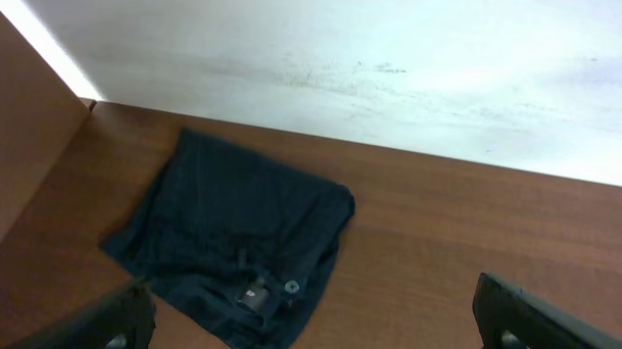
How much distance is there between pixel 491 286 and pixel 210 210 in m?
0.439

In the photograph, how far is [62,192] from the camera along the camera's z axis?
1.770 ft

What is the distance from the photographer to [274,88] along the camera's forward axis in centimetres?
50.6

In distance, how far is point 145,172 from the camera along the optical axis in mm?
556

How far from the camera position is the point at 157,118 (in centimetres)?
61.2

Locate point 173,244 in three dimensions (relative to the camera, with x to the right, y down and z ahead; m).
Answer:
(-0.188, 0.096, 0.455)

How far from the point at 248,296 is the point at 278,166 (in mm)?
188

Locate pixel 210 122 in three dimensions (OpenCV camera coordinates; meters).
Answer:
(-0.182, -0.094, 0.606)

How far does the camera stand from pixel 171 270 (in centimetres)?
44.6

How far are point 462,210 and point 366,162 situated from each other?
0.170m

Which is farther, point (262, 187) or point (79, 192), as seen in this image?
point (79, 192)

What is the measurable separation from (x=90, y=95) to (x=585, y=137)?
823 mm

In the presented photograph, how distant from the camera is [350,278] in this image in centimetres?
46.9

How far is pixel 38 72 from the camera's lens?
50.8 cm

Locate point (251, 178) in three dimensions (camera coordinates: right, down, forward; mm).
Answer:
(-88, 5, 497)

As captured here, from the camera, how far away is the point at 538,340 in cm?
6.8

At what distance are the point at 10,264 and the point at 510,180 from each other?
2.558 feet

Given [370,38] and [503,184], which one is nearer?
[370,38]

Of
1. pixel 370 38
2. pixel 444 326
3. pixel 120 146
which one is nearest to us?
pixel 370 38

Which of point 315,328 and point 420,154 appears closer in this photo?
point 315,328

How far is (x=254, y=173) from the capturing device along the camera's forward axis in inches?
19.67

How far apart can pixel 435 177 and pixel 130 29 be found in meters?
0.508

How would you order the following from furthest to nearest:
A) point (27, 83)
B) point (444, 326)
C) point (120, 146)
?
point (120, 146) → point (27, 83) → point (444, 326)
